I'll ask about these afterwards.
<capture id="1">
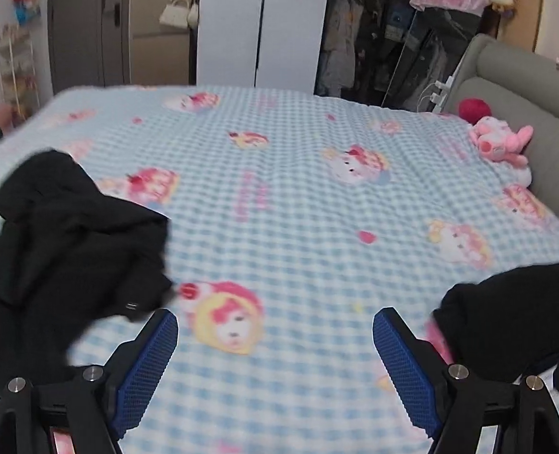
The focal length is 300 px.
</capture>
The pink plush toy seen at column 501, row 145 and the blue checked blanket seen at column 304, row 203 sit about 0.619 metres from each other.
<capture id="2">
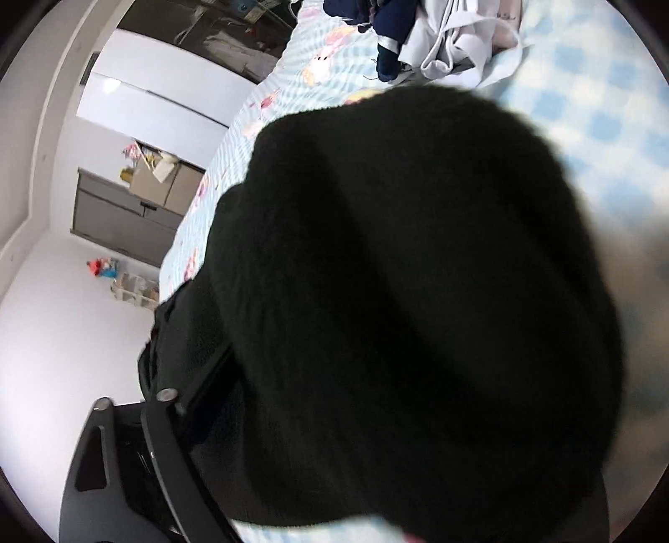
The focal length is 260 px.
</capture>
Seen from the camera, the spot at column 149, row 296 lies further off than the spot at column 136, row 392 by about 0.744 metres.
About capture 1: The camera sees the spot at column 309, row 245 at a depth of 0.497 metres.
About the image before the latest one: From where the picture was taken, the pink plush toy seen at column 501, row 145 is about 0.646 metres away.
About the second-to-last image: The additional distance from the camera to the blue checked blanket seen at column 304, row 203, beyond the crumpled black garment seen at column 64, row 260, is 0.260 metres.
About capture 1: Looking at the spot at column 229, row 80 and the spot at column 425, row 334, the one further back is the spot at column 229, row 80.
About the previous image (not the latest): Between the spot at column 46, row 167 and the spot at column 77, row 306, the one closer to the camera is the spot at column 77, row 306.
